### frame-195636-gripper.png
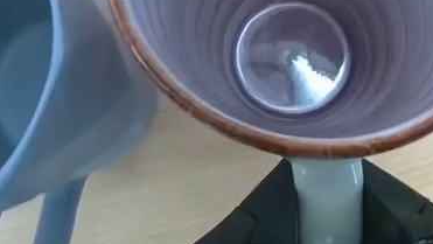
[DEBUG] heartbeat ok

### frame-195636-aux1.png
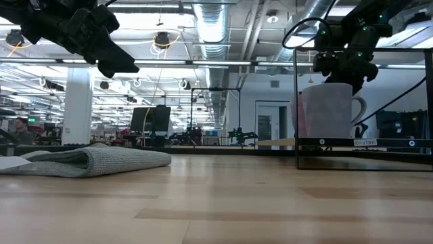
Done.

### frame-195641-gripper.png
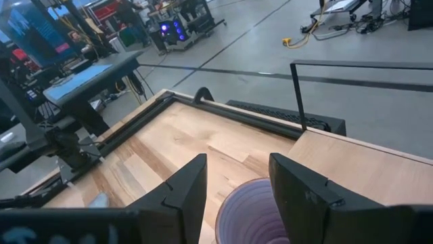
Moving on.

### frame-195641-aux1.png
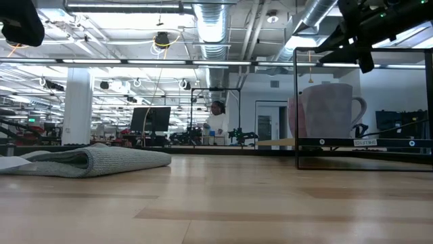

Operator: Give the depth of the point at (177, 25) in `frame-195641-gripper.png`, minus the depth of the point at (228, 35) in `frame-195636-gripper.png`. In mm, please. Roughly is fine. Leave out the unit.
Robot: 4335
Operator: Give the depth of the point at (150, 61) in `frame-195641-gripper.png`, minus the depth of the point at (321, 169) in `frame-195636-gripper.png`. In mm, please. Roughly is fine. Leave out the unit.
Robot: 4987
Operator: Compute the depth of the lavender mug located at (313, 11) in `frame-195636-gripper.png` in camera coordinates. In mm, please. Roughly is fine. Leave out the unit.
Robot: 149
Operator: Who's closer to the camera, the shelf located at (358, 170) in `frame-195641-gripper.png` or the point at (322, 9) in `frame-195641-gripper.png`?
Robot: shelf located at (358, 170) in `frame-195641-gripper.png`
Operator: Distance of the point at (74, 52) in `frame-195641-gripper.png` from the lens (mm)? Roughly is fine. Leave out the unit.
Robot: 819
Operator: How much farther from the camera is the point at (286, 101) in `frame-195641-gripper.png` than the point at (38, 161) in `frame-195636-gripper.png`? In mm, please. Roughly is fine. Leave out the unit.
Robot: 1921
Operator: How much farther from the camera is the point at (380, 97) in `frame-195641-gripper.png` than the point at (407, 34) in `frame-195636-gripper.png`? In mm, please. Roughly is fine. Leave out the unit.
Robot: 1498
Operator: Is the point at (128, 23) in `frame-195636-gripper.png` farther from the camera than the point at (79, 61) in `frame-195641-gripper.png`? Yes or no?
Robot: no
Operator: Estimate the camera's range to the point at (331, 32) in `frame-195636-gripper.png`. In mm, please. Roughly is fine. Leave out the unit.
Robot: 148
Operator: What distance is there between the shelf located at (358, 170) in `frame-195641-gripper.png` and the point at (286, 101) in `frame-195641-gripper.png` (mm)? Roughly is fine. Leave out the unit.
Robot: 1792
